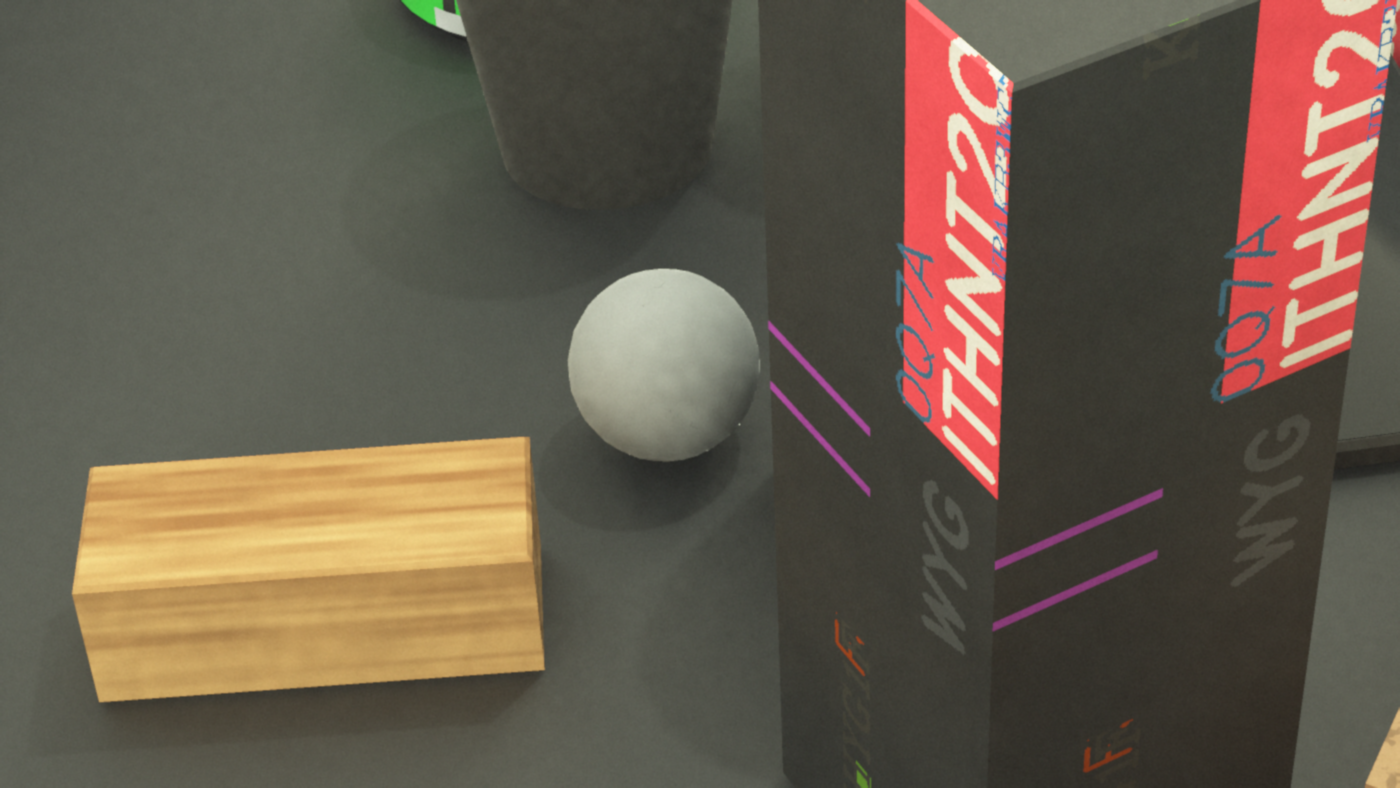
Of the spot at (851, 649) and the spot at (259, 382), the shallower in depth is the spot at (851, 649).
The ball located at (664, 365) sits 635 millimetres from the camera.
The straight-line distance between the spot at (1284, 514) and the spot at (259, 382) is 280 millimetres.
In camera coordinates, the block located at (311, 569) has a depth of 594 millimetres.
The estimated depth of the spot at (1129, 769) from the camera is 521 millimetres.
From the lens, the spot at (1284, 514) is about 500 millimetres away.
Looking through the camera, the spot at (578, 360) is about 646 millimetres away.
